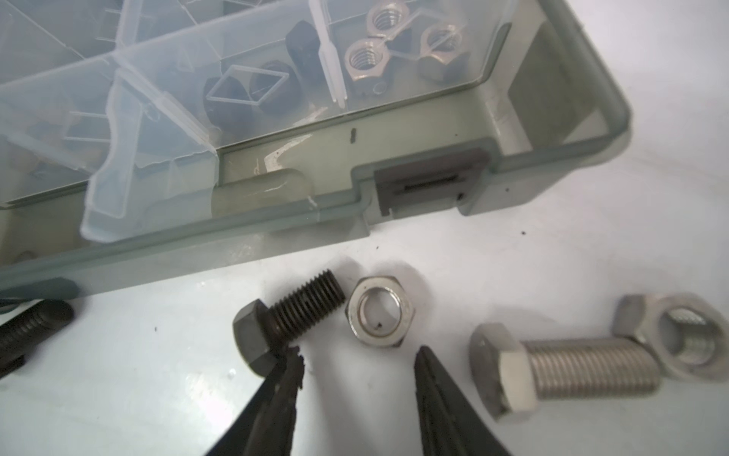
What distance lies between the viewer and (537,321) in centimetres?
9.6

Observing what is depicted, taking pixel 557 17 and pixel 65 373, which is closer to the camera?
pixel 557 17

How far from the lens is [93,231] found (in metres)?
0.07

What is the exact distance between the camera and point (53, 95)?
98 mm

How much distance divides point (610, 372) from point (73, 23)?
26.7 centimetres

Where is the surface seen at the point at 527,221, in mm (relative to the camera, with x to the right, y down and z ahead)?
(72, 3, 107)

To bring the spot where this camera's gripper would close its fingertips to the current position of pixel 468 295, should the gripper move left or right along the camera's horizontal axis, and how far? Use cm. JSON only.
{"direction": "right", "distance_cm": 4.7}

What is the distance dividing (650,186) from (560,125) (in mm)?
59

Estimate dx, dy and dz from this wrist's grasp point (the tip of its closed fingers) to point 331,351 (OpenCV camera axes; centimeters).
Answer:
(-0.9, 0.2, 1.1)

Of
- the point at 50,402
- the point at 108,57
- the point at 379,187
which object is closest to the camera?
the point at 379,187

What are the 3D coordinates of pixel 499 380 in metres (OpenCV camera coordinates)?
(0.042, 0.045, 0.074)

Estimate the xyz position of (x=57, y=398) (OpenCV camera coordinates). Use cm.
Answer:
(-13.8, 8.0, 11.9)

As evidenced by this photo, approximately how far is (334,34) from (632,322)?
0.456 ft

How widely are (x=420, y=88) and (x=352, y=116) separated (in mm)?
36

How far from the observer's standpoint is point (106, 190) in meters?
0.08

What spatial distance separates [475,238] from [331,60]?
0.09 metres

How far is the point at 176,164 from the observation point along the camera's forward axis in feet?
0.36

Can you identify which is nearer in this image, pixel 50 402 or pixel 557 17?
pixel 557 17

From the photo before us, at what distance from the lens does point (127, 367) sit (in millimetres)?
118

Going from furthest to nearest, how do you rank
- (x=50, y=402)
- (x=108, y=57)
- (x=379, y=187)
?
1. (x=50, y=402)
2. (x=108, y=57)
3. (x=379, y=187)

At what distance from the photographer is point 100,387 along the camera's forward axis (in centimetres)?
11.7

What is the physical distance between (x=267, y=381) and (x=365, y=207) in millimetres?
56

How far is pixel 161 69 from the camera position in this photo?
0.10m

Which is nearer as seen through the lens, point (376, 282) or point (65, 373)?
point (376, 282)

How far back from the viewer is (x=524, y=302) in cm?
9.8

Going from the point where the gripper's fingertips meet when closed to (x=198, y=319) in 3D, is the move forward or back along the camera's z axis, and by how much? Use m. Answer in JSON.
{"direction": "forward", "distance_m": 0.025}

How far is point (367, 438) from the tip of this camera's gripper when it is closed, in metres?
0.03
